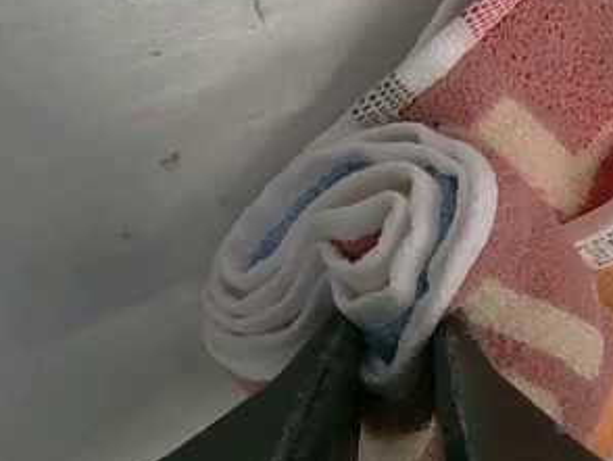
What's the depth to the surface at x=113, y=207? about 14.2 centimeters
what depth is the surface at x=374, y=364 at about 13.4 centimeters
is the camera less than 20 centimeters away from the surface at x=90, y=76 yes
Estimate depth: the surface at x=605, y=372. about 15.7 centimeters
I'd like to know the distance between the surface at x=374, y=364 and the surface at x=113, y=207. about 5.0 centimeters
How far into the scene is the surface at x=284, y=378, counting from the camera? about 10.9 centimeters
